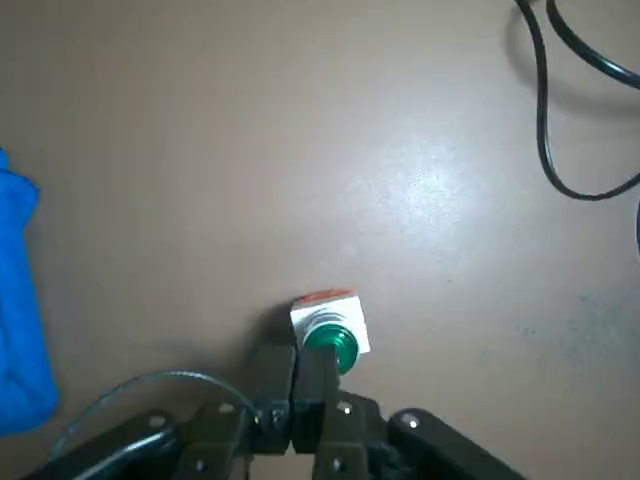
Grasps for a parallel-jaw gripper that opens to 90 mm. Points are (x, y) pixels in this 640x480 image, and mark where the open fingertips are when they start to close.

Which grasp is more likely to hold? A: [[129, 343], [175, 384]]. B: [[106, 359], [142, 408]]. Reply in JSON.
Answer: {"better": "B", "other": "blocked"}

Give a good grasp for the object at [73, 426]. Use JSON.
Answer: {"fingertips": [[93, 380], [118, 412]]}

